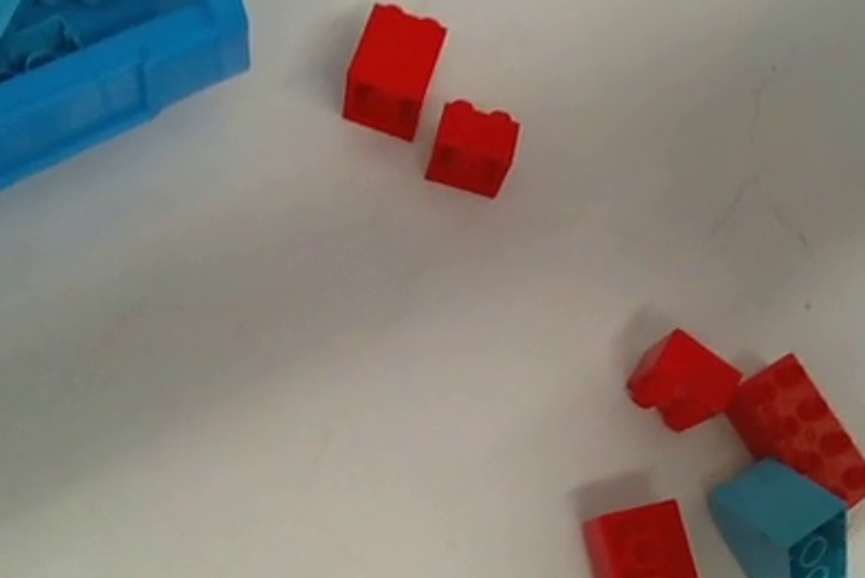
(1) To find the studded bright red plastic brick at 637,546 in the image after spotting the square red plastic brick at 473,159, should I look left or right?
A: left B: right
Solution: B: right
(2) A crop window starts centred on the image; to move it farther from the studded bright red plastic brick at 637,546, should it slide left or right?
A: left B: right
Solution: A: left
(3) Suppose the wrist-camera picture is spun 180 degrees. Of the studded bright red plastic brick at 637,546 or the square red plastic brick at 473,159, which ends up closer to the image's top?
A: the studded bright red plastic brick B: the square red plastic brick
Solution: A: the studded bright red plastic brick
